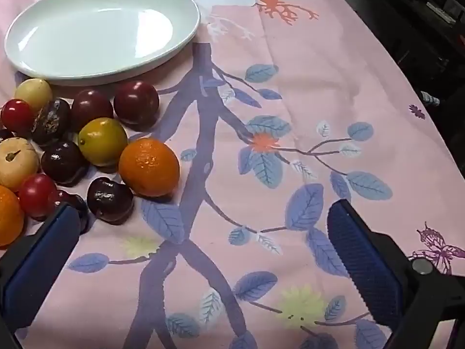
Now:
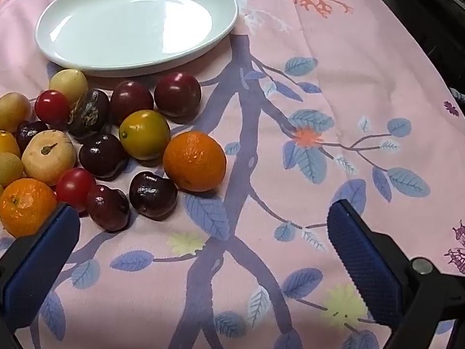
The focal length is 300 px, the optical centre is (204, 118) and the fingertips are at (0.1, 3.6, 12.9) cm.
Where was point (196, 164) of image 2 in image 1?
[148, 169]
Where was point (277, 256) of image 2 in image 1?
[230, 259]
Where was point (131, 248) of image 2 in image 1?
[88, 251]
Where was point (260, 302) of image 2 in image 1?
[212, 303]
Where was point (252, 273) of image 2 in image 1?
[204, 276]
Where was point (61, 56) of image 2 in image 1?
[27, 66]
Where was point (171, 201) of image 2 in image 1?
[127, 205]
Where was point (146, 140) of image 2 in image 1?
[103, 147]
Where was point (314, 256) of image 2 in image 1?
[268, 259]
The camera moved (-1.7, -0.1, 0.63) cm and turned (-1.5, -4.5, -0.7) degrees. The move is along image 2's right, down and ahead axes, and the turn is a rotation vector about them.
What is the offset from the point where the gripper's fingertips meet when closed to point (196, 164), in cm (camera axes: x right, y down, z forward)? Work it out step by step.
Same point in image 1: (148, 169)
Lens distortion: small
Without the rotation = (148, 169) rotated by (1.5, 4.5, 0.7) degrees = (172, 160)
Parallax in x = 172 - 196 = -24 px
Pixels from centre = 172 - 204 = -32 px
Depth = (focal length × move right - pixels from centre × move ahead) / parallax = (300 × (-1.7) - (-32) × 0.63) / (-24) = (-510 - (-20.16)) / (-24) = -489.84 / (-24) = 20.4 cm
Right of the camera = (x - centre x) × depth / focal length = (196 - 204) × 20.4 / 300 = -0.5 cm
Down from the camera = (y - centre y) × depth / focal length = (164 - 118) × 20.4 / 300 = 3.1 cm
From the fingertips = (right, down, depth) - fingertips = (-0.5, 3.1, 20.4) - (0.1, 3.6, 12.9) = (-0.6, -0.5, 7.5) cm
Between the fingers? no
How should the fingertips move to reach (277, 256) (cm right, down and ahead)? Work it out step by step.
Same point in image 1: (230, 259)
Lens distortion: too large to triangulate
Depth by eye ≈ 17.5 cm
Right of the camera ≈ 4.7 cm
Down from the camera ≈ 8.9 cm
From the fingertips = (right, down, depth) - fingertips = (4.7, 8.9, 17.5) - (0.1, 3.6, 12.9) = (4.6, 5.3, 4.6) cm
Between the fingers? no
